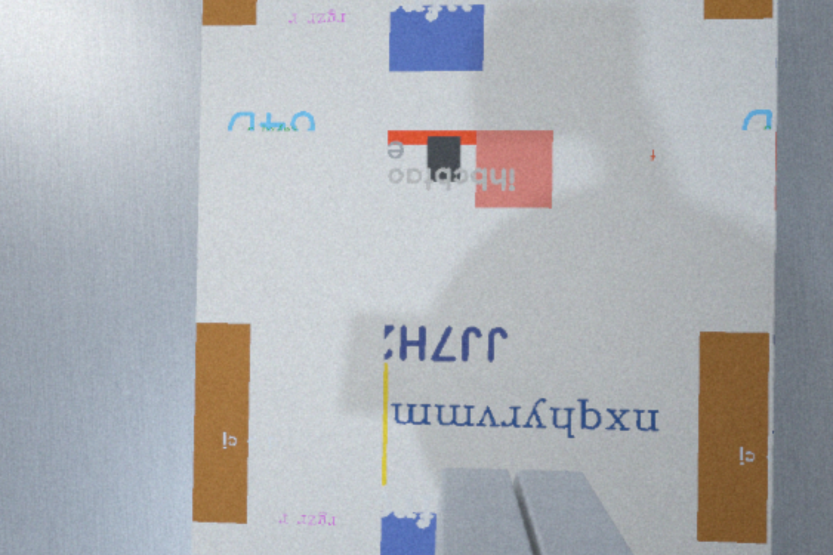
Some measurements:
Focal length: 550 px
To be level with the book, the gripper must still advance 2.5 in.
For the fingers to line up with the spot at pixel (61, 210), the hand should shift 4.2 in to the left.
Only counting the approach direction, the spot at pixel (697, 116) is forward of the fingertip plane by 3.2 in.
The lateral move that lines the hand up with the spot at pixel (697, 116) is 2.2 in to the right.
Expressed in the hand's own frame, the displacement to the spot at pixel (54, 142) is 4.3 in to the left, 1.2 in up and 3.8 in forward.
